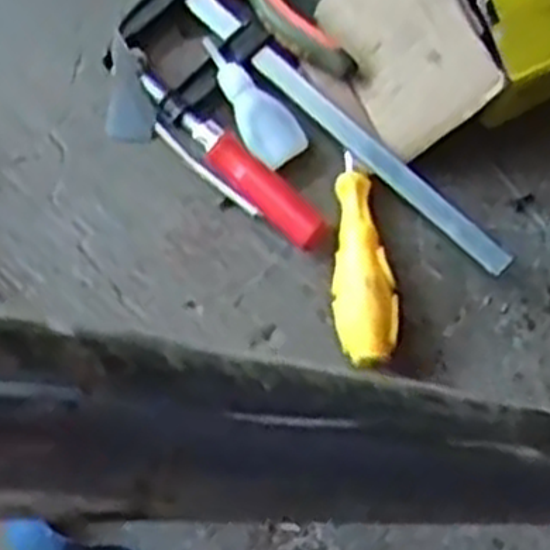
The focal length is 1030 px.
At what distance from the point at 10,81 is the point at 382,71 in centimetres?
21.4

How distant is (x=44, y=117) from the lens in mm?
590

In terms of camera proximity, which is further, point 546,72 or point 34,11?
point 34,11

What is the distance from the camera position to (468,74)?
535 mm

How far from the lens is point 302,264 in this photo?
1.854 feet

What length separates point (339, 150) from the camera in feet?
1.878

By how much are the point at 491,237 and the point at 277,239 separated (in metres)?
0.116

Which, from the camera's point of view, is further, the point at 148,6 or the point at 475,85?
the point at 148,6

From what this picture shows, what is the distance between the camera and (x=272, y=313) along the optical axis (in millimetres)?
565

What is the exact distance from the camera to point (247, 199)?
566 mm

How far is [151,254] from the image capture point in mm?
569

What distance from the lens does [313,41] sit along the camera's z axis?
57.2 centimetres

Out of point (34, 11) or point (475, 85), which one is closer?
point (475, 85)

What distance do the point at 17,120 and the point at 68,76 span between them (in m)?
0.038

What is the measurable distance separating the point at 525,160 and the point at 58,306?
268 mm

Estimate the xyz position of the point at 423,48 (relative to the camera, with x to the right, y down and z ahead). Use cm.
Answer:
(7.9, -12.0, 55.4)

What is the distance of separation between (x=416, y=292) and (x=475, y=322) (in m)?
0.036

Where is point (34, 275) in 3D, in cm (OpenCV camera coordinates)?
(-13.2, 0.1, 56.8)

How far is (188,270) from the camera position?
56.8cm

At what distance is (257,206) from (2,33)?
7.39 inches

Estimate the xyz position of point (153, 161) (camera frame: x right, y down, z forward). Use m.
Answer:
(-0.068, -0.063, 0.582)
